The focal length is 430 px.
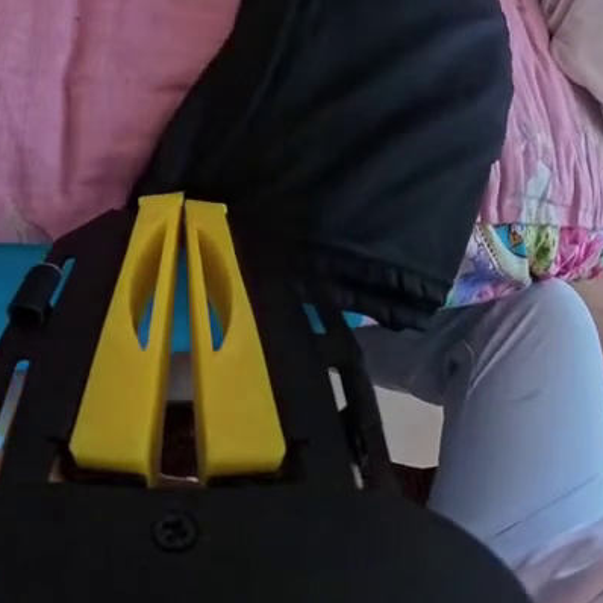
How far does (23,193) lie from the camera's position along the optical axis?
164 millimetres

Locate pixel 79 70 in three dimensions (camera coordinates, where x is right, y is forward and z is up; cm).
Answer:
(-10.8, 17.0, 11.3)

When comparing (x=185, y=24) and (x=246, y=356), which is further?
(x=185, y=24)

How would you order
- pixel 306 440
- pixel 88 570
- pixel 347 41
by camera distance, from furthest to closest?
pixel 347 41 > pixel 306 440 > pixel 88 570

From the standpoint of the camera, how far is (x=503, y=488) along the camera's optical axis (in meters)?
0.389

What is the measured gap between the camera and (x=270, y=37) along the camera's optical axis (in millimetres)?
216

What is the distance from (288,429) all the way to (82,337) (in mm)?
42

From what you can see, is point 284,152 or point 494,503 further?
point 494,503

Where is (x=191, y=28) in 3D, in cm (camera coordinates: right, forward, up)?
(-5.9, 20.7, 15.8)

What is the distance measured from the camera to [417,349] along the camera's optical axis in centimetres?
66.4

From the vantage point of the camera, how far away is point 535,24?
0.566 meters

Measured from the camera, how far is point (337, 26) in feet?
0.801

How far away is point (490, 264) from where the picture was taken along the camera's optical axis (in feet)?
1.410

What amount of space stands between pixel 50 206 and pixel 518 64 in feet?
1.870

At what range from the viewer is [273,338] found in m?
0.086

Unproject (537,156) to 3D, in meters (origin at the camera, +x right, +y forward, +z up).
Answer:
(0.293, 0.467, 0.153)

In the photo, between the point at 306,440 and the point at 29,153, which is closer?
the point at 306,440

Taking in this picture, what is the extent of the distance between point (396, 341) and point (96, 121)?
1.904ft

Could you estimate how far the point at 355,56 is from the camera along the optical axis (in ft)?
0.828

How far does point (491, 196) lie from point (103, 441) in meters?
0.426

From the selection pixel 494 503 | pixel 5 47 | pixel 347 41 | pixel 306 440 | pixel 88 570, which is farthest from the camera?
pixel 494 503

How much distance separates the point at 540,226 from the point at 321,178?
0.394 m

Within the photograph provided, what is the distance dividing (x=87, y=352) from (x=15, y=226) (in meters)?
0.138
